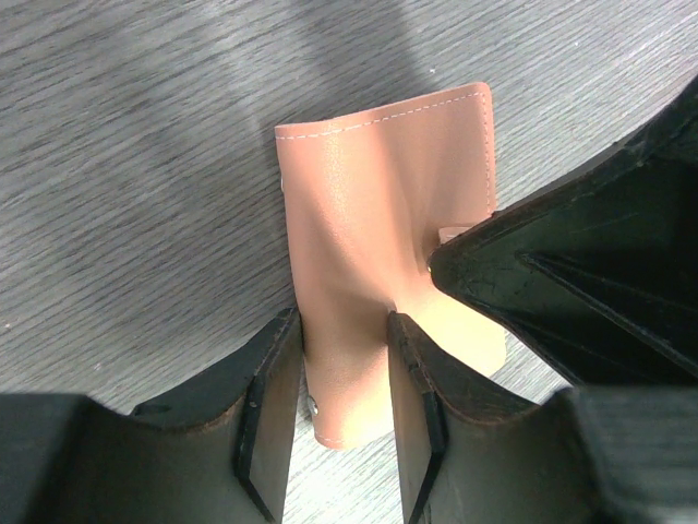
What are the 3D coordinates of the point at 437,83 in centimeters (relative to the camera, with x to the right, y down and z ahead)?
(2.9, -5.9, 15.5)

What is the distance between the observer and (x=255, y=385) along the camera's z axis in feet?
0.285

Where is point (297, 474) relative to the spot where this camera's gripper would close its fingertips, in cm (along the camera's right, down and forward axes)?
(-1.6, 5.9, 2.2)

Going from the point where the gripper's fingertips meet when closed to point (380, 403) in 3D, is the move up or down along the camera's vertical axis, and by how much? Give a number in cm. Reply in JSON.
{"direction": "down", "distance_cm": 3.0}

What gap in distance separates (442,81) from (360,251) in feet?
0.214

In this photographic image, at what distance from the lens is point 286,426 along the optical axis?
11.4 centimetres

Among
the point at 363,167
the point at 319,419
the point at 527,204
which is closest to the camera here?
the point at 527,204

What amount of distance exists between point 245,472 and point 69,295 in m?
0.076

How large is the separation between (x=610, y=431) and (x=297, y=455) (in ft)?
0.501

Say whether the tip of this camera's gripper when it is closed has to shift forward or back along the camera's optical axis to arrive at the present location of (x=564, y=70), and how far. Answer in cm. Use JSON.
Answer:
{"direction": "forward", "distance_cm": 3.2}

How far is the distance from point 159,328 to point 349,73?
92mm

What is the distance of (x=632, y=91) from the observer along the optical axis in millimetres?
204

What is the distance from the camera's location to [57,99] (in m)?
0.107

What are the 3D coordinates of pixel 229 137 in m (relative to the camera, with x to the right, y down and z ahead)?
(-0.032, -0.034, 0.127)

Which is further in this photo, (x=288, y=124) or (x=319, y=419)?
(x=319, y=419)

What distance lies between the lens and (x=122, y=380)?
13.1 cm

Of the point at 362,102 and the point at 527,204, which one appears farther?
the point at 362,102

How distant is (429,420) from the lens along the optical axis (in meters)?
0.073

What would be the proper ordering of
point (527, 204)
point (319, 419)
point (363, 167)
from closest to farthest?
point (527, 204) < point (363, 167) < point (319, 419)

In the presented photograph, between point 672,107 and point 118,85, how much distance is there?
114mm

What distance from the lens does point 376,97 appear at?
0.146 metres

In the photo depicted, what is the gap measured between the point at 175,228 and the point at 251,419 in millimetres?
68

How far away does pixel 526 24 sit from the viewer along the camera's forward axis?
0.545ft

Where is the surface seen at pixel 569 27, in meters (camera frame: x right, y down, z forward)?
(0.084, -0.089, 0.177)

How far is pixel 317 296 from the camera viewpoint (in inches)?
5.52

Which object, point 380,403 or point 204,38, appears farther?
point 380,403

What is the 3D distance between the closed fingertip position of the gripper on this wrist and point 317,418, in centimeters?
3.7
